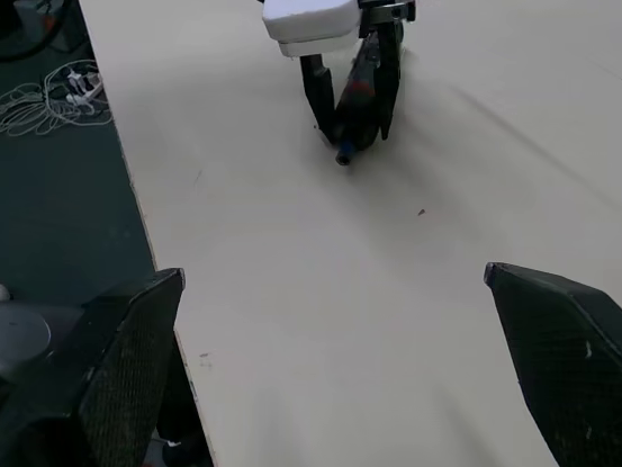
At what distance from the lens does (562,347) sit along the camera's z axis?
75 mm

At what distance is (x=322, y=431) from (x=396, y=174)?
17.2cm

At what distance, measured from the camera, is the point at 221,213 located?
0.29m

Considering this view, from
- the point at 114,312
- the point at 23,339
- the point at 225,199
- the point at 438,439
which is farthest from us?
the point at 23,339

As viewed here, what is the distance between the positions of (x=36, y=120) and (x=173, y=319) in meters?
1.87

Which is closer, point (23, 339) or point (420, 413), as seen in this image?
point (420, 413)

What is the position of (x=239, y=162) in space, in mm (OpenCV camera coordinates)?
(-51, -50, 314)

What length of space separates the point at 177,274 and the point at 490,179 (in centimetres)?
25.2

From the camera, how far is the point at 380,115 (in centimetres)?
30.9

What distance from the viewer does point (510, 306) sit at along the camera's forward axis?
0.310 feet

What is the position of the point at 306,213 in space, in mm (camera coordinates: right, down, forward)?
(-3, -13, 284)

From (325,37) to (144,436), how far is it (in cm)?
19.9

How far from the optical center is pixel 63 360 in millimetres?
61

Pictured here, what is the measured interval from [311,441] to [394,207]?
14.9 cm

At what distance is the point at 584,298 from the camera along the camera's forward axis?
0.247 ft

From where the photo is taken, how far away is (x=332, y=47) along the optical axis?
226 mm

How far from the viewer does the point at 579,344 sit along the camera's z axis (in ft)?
0.23

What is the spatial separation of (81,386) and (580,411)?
75mm

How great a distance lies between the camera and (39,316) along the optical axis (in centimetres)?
39.0

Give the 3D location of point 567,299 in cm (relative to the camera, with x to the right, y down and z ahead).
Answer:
(4.3, 1.1, 7.6)

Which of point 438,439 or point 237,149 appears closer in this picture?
point 438,439

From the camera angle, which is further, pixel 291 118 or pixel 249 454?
pixel 291 118

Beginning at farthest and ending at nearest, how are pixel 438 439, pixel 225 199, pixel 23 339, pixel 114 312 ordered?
pixel 23 339
pixel 225 199
pixel 438 439
pixel 114 312
